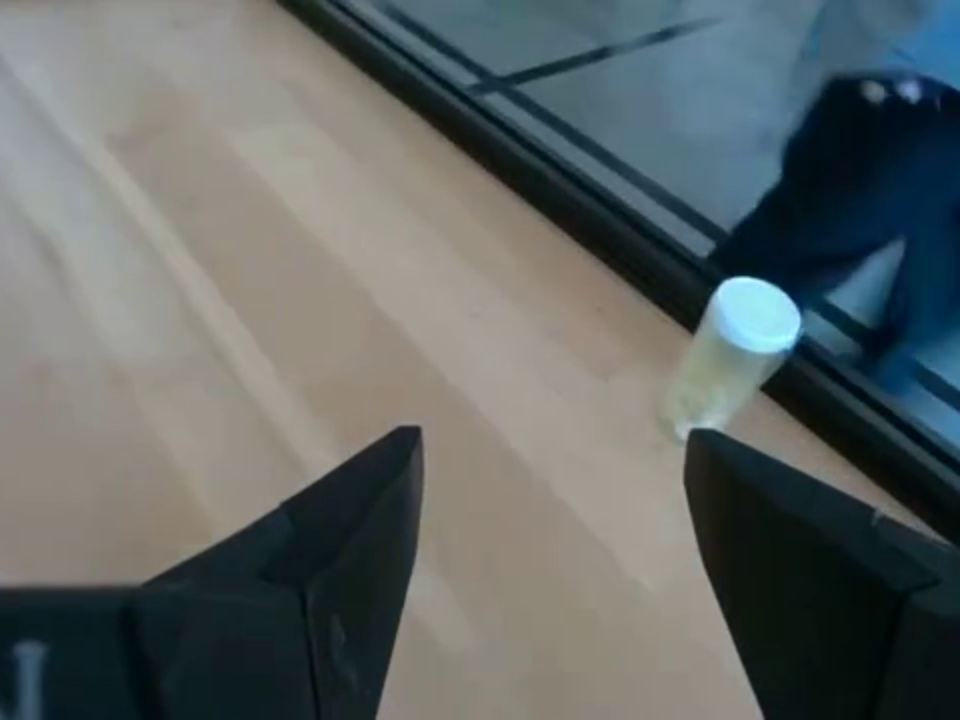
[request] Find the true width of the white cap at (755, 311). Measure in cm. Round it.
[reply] ~3 cm
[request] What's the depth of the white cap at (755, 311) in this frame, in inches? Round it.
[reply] ~8 in
